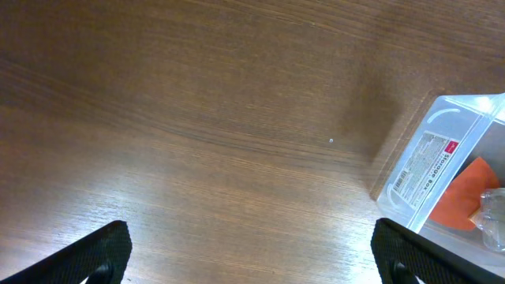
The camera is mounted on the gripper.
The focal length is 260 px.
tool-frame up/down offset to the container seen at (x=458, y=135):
Down by 3 cm.
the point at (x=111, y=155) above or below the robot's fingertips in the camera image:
Above.
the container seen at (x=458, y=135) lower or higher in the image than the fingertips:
Higher.
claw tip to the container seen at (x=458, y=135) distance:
25 cm.
